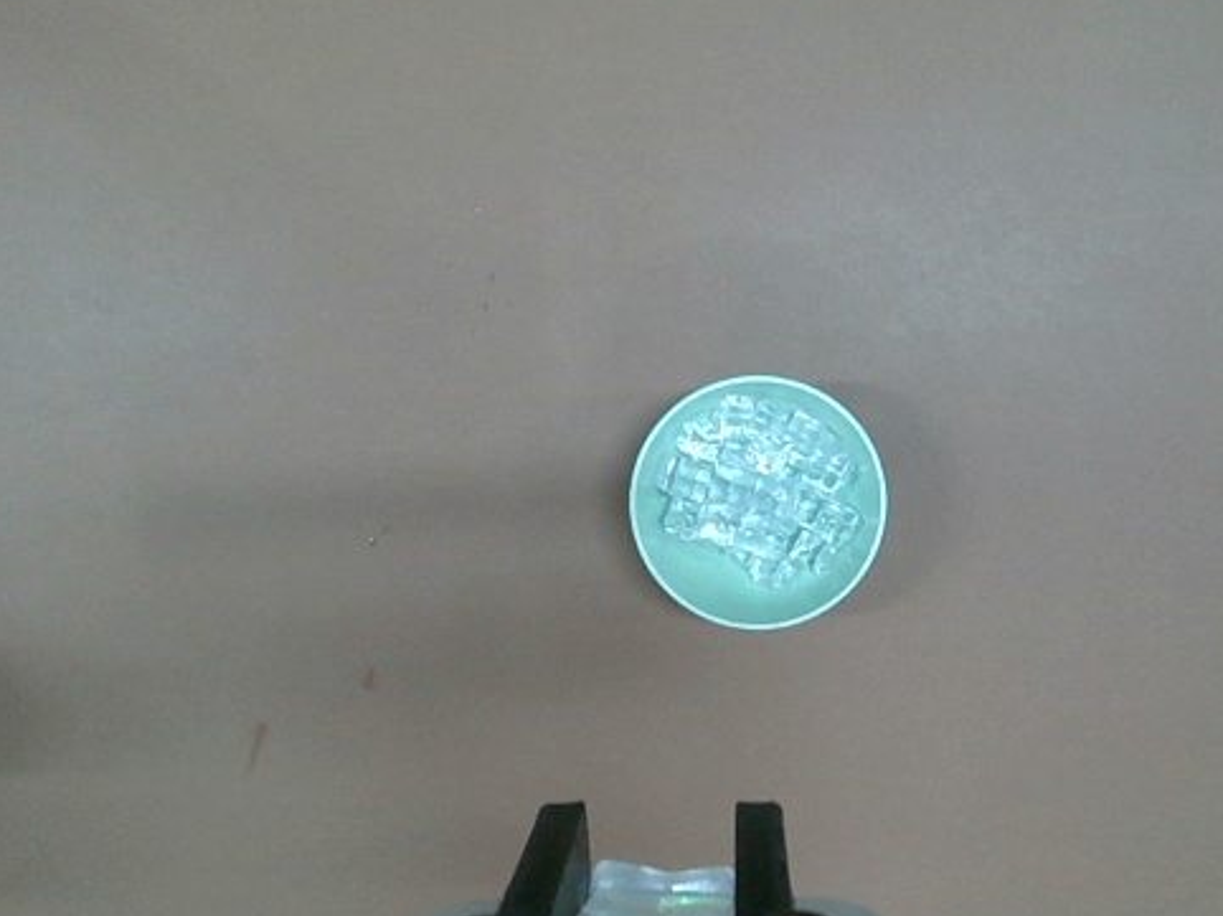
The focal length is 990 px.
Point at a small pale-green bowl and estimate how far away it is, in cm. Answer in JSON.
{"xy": [699, 572], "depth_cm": 54.6}
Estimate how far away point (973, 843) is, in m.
0.594
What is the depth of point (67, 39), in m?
0.543
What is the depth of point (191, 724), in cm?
60.0
